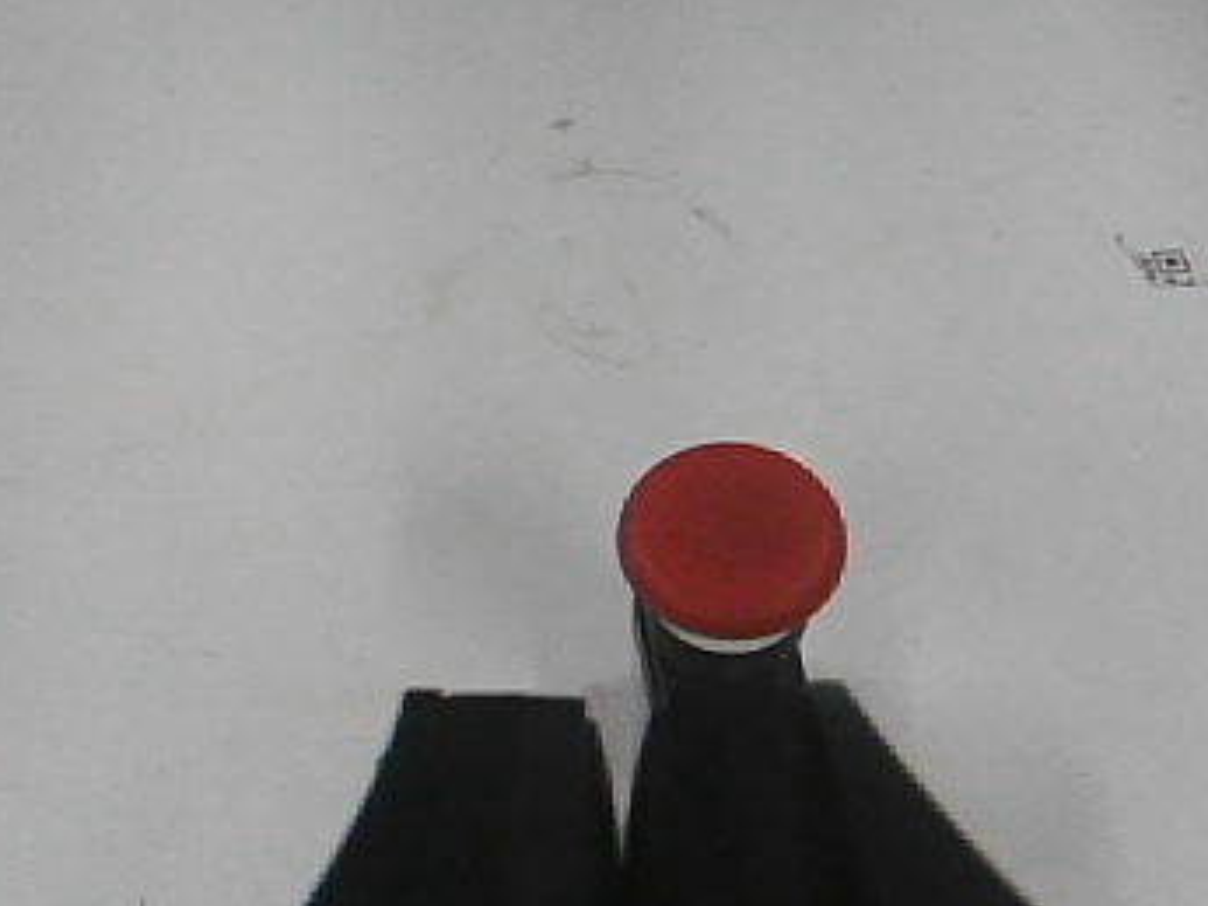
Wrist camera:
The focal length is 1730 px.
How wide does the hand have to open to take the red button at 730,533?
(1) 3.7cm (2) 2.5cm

(1)

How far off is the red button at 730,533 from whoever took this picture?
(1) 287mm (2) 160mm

(1)

